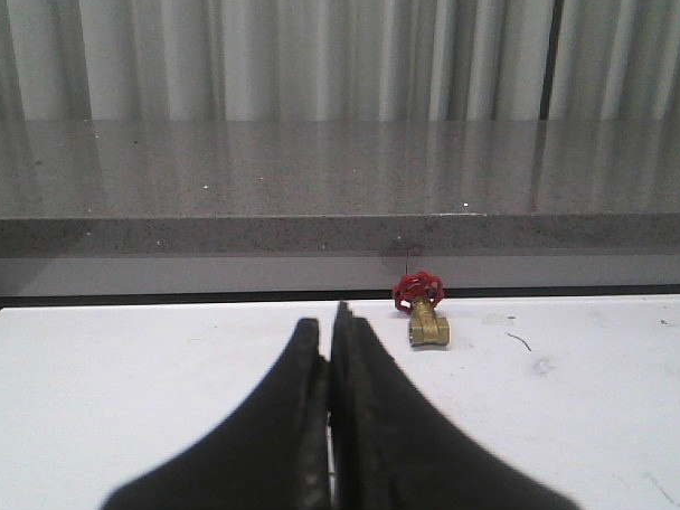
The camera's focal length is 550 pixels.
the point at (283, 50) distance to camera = 112 cm
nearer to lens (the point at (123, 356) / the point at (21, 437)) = The point at (21, 437)
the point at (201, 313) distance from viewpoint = 56 cm
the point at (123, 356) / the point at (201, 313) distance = 9 cm
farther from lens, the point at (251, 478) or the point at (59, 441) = The point at (59, 441)
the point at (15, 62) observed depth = 108 cm
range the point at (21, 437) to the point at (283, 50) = 92 cm
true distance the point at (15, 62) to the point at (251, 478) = 127 cm
